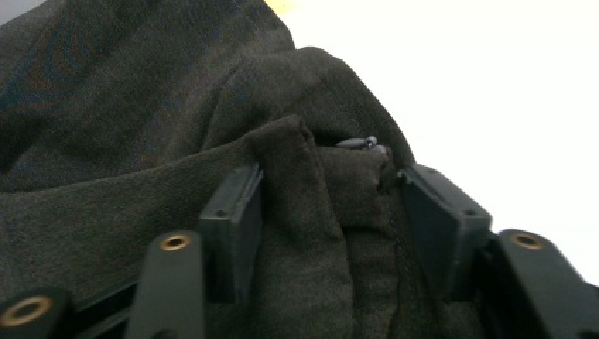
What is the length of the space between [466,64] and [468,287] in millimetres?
262

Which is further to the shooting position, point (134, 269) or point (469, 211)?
point (134, 269)

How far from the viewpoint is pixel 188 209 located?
10.5 centimetres

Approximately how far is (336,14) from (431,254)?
29.6 cm

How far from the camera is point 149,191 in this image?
104 mm

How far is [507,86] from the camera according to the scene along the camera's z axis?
0.261 m

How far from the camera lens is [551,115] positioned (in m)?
0.245

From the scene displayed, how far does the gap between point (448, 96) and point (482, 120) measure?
3.3 centimetres

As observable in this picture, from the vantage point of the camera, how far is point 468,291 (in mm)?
74

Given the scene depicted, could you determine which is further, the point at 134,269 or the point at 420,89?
the point at 420,89

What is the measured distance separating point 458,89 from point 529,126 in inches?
2.37

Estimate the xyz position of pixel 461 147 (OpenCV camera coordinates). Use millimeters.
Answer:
(121, -16, 229)

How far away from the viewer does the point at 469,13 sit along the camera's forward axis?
1.038 ft

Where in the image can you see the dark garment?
(163, 120)

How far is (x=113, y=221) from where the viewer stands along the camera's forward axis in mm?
104

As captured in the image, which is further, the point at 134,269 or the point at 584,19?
the point at 584,19

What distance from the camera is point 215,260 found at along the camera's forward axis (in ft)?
0.237

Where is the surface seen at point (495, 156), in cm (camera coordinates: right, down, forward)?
(14.4, -1.0, 22.5)
